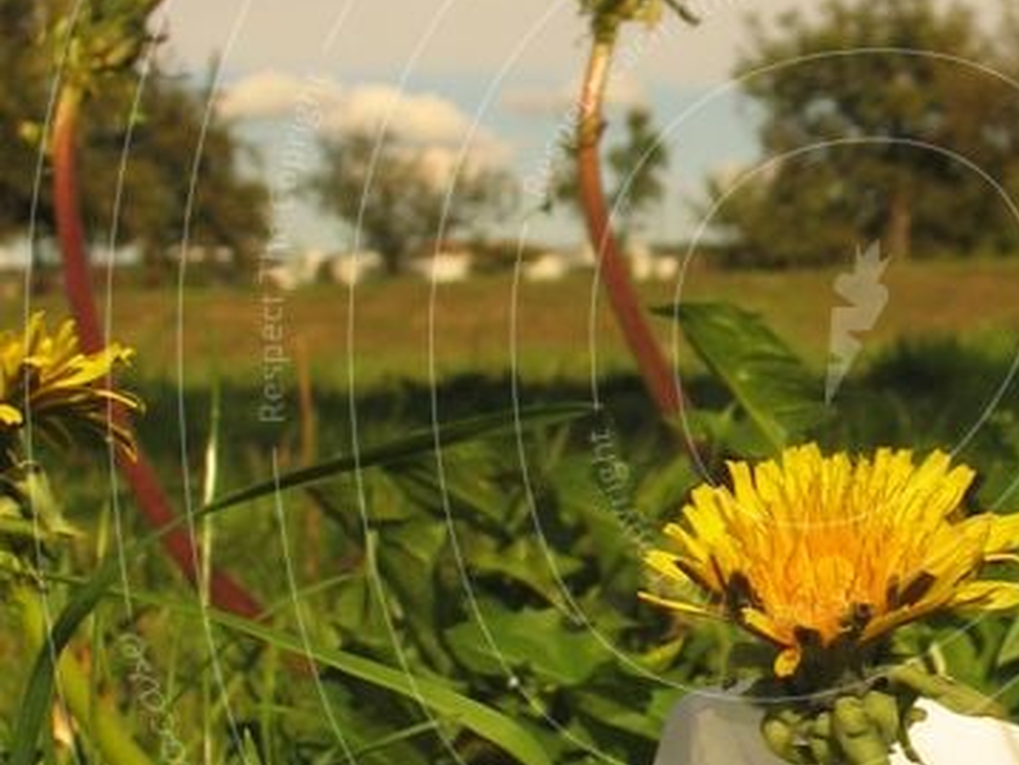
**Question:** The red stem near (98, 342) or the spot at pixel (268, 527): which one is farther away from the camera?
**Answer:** The spot at pixel (268, 527), I'd say.

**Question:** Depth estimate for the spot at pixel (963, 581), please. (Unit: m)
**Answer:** Estimated at 0.339 m.

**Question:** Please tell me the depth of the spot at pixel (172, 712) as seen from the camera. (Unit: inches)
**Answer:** Estimated at 20.0 in.

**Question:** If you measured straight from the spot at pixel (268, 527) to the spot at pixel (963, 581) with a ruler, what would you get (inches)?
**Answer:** Approximately 12.2 in.

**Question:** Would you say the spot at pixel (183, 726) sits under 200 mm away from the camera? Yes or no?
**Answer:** No.

